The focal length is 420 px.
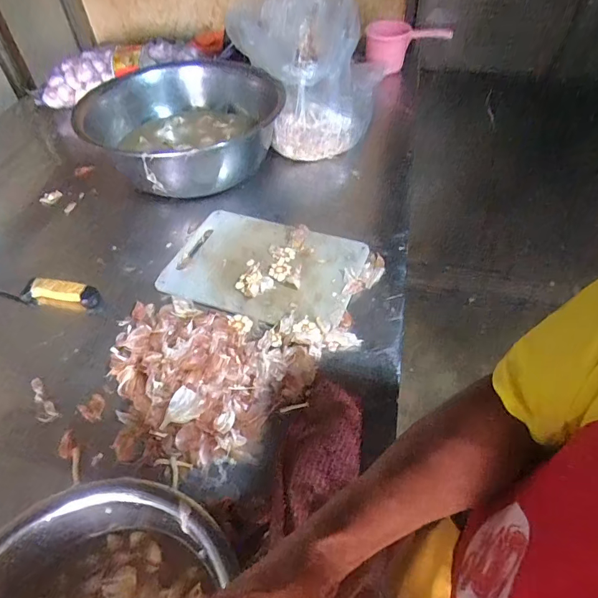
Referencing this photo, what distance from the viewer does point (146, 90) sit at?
0.953 m

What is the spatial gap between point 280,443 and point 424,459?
0.259 metres

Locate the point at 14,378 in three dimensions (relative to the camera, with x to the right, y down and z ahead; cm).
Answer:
(-44.3, 12.3, 64.7)

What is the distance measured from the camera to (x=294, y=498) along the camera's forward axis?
51.3 centimetres

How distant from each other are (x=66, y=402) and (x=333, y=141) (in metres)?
0.786

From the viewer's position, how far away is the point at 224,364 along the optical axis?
59.9cm

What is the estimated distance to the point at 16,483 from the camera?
0.534 meters

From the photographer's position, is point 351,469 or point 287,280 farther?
point 287,280

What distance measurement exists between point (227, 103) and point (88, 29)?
879mm

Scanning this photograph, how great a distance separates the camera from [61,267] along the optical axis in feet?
2.590

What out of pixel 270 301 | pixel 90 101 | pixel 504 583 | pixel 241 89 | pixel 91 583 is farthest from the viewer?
pixel 241 89

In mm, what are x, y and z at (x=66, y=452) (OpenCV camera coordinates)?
(-315, 208, 564)

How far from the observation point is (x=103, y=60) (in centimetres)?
112.9

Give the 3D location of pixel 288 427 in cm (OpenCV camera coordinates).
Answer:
(-1.4, 17.7, 57.3)

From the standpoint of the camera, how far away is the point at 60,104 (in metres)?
1.157

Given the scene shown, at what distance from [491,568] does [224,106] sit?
1041mm

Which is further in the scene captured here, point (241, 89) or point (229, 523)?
point (241, 89)

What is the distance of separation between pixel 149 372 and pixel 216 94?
750mm

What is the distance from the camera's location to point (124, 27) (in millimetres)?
1478

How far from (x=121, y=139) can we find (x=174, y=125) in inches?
5.60

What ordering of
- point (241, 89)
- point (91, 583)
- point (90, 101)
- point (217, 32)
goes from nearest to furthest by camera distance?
point (91, 583) → point (90, 101) → point (241, 89) → point (217, 32)

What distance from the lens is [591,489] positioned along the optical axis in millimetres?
232
